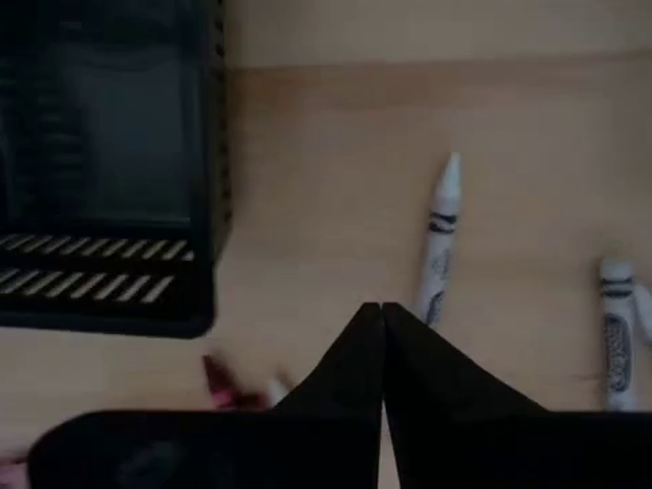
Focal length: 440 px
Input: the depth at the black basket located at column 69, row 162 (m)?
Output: 0.155 meters
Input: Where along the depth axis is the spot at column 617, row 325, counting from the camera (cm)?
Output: 13.6 centimeters
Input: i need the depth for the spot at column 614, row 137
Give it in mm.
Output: 129 millimeters
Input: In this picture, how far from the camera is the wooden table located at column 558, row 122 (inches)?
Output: 5.1 inches
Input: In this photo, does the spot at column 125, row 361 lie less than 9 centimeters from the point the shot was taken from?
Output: no
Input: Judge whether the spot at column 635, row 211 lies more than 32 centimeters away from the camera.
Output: no
